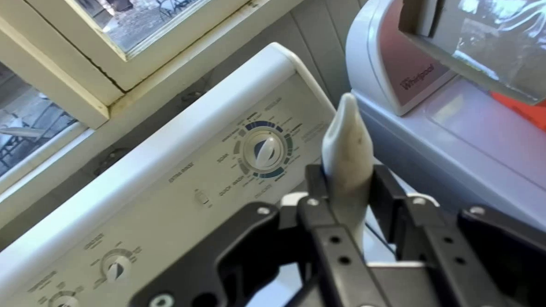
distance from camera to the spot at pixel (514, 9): 34.9 cm
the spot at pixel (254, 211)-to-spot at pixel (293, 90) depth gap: 40.9 cm
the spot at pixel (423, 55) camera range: 55.3 cm
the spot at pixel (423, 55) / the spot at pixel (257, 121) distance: 29.7 cm
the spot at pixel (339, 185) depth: 15.7 cm
